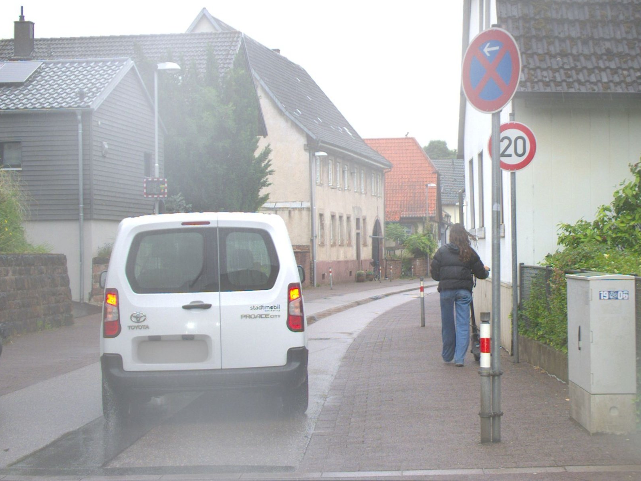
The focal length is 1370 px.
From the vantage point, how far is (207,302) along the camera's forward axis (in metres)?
11.2

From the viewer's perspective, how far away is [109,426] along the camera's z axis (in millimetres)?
11207

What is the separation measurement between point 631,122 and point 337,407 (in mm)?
7153

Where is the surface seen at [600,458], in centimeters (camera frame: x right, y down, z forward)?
(174, 134, 851)

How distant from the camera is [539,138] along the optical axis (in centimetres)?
1627

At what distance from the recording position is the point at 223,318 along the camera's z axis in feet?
36.7

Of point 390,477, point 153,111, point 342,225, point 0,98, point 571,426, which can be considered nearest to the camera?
point 390,477

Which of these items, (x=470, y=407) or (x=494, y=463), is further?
(x=470, y=407)

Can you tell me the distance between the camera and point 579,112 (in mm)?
17454

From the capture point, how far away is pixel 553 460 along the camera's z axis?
28.0 feet

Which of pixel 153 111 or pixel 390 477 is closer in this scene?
pixel 390 477

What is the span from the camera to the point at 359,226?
74.5 meters

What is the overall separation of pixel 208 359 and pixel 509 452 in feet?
10.1

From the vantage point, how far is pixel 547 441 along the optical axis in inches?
367

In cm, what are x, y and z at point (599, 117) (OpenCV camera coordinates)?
(356, -156, 1748)

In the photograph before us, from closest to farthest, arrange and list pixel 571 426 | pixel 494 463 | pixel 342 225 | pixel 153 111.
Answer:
pixel 494 463, pixel 571 426, pixel 153 111, pixel 342 225

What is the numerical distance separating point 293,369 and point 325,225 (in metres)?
53.8

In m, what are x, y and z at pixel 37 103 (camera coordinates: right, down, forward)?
(-7.42, -3.57, 36.06)

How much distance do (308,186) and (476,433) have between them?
183 feet

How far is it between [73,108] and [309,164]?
30404 millimetres

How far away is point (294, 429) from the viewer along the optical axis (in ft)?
35.7

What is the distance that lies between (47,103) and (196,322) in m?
25.7

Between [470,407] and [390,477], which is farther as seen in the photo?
[470,407]
